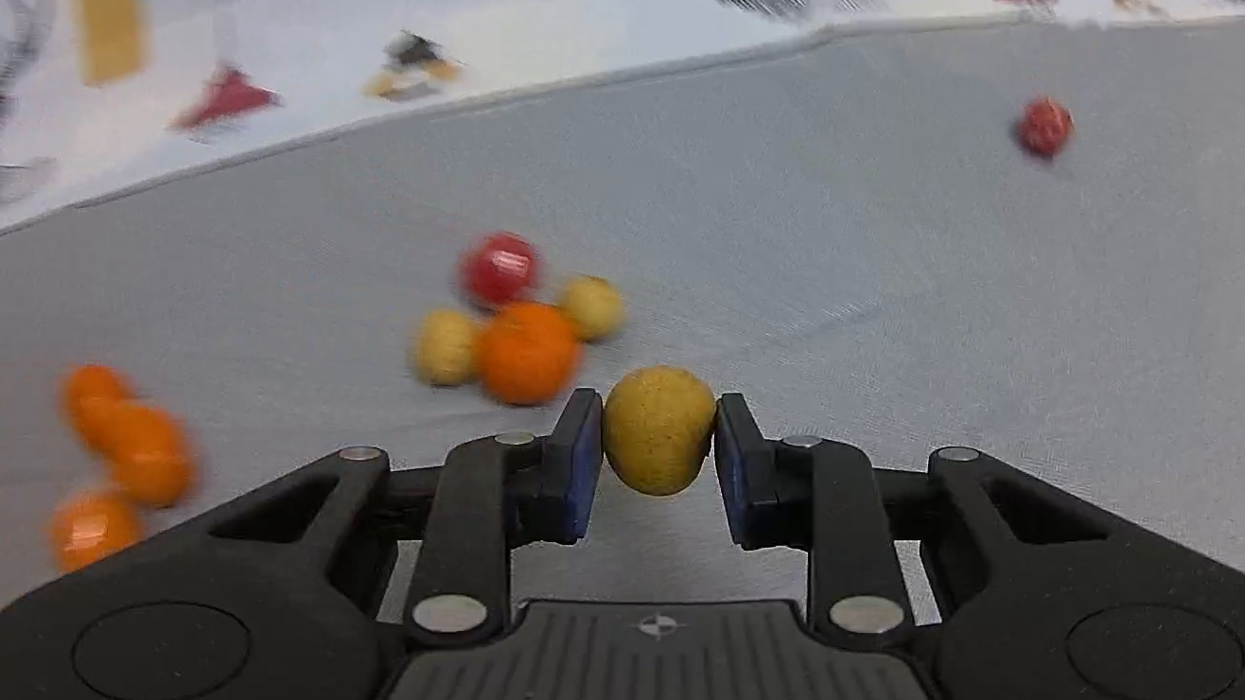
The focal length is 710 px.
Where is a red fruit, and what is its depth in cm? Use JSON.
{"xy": [502, 269], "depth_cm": 26.4}
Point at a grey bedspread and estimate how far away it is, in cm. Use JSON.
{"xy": [1175, 320], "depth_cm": 24.9}
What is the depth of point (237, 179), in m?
0.346
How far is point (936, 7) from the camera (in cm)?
46.3
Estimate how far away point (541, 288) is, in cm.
27.9
